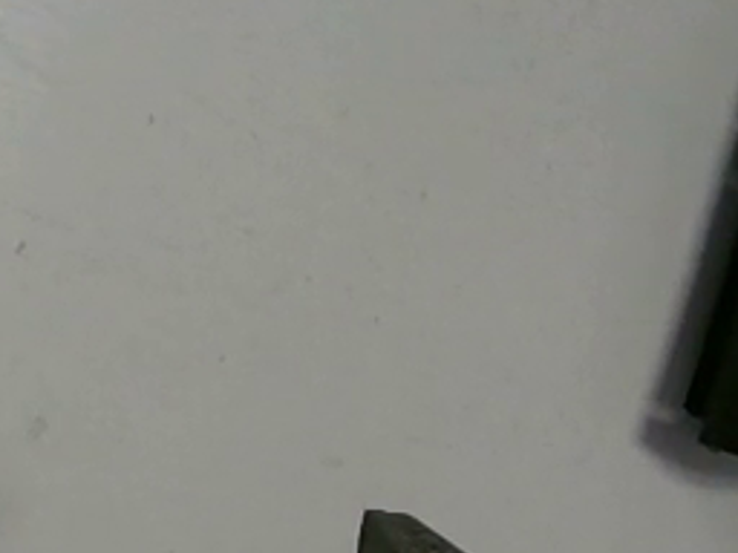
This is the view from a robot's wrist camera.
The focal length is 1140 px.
When point (658, 76) and point (223, 476) are compared by distance to the camera, the closer is point (223, 476).
The real-world distance between point (61, 522) and point (526, 76) is approximately 0.20 m.
Depth comparison of point (733, 200) and point (618, 82): the farther is point (733, 200).
Looking at point (526, 76) and point (61, 522), the camera sits closer to point (61, 522).
Point (549, 151) has a depth from the camera of 0.39 m.
